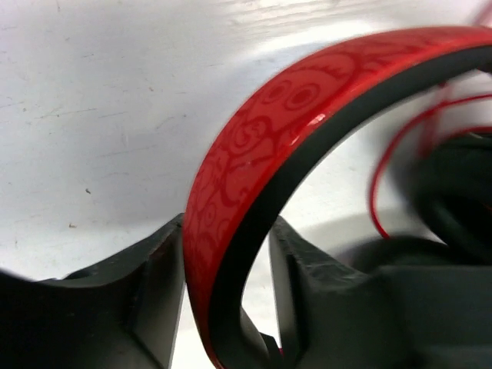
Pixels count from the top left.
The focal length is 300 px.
<question>If you sort the headphones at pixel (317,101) and the black-padded earcup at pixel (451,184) by negative x ascending, which is at index 0, the headphones or the black-padded earcup?</question>
<answer>the black-padded earcup</answer>
<question>Which side of the black-padded earcup would you tap to send it away from the middle of the picture, left or right?</question>
<answer>left</answer>
<question>In OpenGL-style texture coordinates with v = 0 at the bottom of the image, which has the smaller v, the black-padded earcup or the headphones?</question>
<answer>the black-padded earcup</answer>
